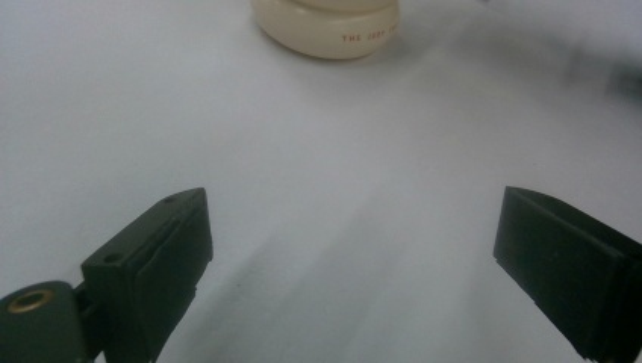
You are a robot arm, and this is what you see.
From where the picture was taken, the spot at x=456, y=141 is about 19 cm away.
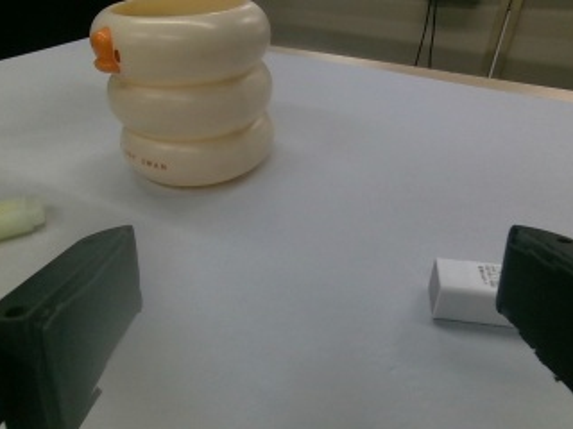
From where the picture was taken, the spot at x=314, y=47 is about 153 cm away.
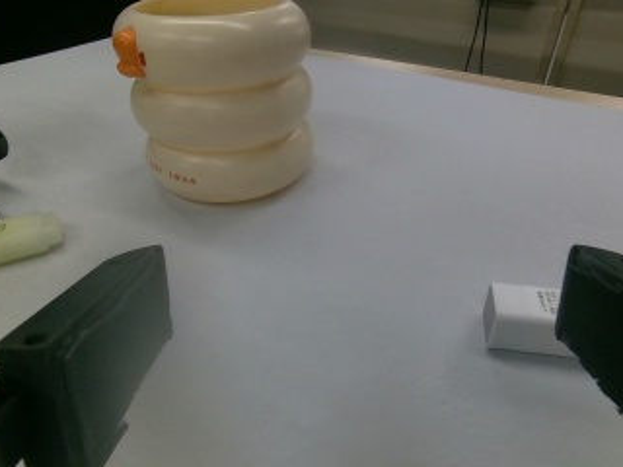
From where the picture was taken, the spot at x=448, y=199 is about 24 cm away.
